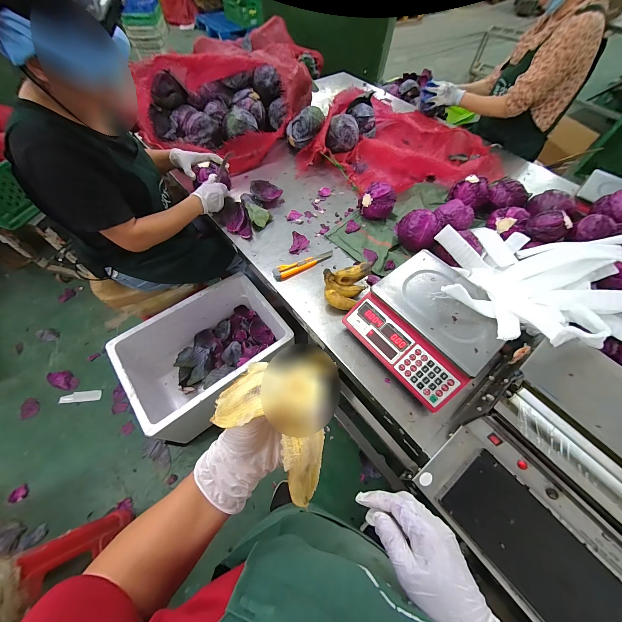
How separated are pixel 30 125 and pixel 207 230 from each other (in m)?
0.556

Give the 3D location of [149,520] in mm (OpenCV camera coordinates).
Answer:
(-176, 228, 288)

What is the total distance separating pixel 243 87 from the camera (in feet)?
3.739

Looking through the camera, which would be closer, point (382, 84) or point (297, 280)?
point (297, 280)

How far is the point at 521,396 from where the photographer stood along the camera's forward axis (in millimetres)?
465

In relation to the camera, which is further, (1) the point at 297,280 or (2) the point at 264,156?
(2) the point at 264,156

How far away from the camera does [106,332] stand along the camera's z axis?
178.2cm

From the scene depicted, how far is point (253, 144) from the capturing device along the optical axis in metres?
1.092

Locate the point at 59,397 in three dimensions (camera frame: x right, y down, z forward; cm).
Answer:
(-153.5, 53.1, 161.6)

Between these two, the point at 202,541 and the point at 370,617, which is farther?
the point at 202,541

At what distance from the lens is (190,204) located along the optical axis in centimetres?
80.1

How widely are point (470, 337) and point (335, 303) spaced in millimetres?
320

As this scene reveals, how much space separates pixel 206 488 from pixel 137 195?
80.4 centimetres

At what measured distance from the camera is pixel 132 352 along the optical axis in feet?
3.611

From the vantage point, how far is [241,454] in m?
0.257

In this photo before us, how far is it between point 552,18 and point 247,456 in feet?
5.732

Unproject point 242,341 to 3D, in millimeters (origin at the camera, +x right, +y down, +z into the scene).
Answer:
(-312, 140, 1208)

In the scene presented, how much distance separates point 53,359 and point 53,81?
194.3 centimetres

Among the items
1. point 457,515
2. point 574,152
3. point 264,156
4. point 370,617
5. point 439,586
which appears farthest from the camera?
point 574,152

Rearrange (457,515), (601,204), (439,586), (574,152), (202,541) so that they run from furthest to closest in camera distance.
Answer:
(574,152)
(601,204)
(457,515)
(202,541)
(439,586)

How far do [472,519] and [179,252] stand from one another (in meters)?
1.083

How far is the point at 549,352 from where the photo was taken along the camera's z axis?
1.632 feet

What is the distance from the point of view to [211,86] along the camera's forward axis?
115.7cm
